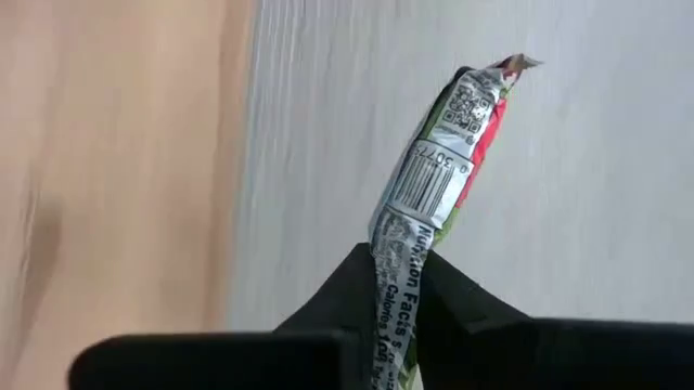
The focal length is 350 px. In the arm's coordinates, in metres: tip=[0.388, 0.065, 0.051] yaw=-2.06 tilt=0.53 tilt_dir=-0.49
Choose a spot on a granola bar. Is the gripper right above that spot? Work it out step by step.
Granola bar: pixel (434, 184)
Spot straight below the gripper: (372, 256)
Error right in the picture ≈ 0.009 m
Error up in the picture ≈ 0.016 m
Picture right, in the arm's axes = (cos(yaw), sin(yaw)) = (cos(-2.06), sin(-2.06)) = (-0.470, -0.883)
Picture up, in the arm's axes = (-sin(yaw), cos(yaw)) = (0.883, -0.470)
Move = error right * picture right + error up * picture up = 0.009 * (-0.470, -0.883) + 0.016 * (0.883, -0.470) = (0.010, -0.015) m
Target = tip + move = (0.388, 0.065) + (0.010, -0.015) = (0.398, 0.050) m
Distance to move = sqrt(0.010^2 + (-0.015)^2) = 0.018 m
Lined up (within 0.02 m)? 0.018 < 0.02, so yes
